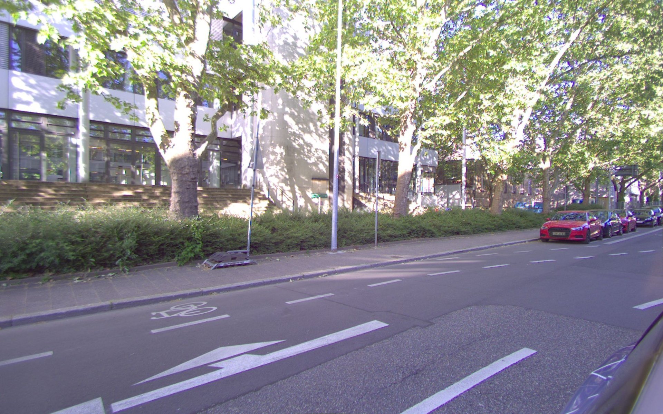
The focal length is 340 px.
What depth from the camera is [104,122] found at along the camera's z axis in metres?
17.9

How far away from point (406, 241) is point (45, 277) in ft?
35.0

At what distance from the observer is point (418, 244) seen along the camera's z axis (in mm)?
12406

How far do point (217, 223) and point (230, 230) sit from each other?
51cm

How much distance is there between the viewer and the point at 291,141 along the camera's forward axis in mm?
19351

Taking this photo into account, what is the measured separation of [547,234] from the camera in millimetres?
15425

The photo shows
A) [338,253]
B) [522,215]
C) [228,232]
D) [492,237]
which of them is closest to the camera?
[228,232]

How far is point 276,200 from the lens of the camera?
19.1 m

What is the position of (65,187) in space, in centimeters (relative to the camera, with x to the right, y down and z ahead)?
(-1010, -56, 1321)

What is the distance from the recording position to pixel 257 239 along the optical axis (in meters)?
9.02

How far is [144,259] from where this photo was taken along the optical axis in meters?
7.56

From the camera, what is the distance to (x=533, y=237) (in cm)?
1611

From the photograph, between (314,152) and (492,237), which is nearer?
(492,237)

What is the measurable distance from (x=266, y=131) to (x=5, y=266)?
14.2 m

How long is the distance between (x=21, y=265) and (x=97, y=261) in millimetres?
1142

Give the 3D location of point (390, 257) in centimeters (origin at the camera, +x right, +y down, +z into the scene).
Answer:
(181, 151, 983)

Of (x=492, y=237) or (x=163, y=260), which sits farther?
(x=492, y=237)

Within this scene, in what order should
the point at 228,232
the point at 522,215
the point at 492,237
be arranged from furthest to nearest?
the point at 522,215 → the point at 492,237 → the point at 228,232

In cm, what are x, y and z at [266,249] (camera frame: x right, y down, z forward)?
(-165, 122, 934)

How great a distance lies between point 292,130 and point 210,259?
1243cm

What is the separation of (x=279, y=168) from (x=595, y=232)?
1540cm

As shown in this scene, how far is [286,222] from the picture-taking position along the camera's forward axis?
10697 millimetres

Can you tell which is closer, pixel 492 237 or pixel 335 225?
pixel 335 225
